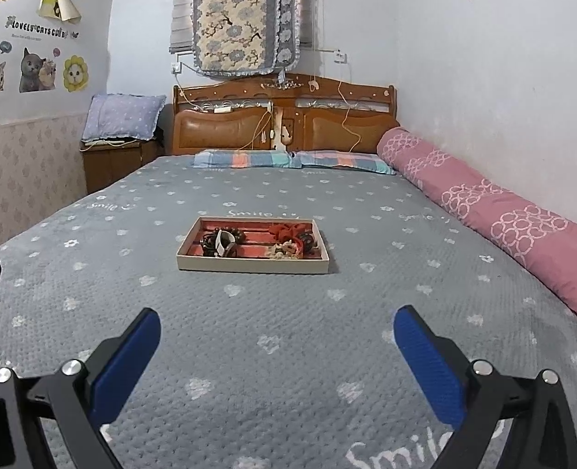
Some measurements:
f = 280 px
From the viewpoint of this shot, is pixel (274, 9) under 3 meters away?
Yes
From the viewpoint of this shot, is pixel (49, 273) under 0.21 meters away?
No
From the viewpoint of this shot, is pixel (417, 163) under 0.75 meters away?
No
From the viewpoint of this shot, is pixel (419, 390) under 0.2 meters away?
No
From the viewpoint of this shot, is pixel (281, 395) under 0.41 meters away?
Yes
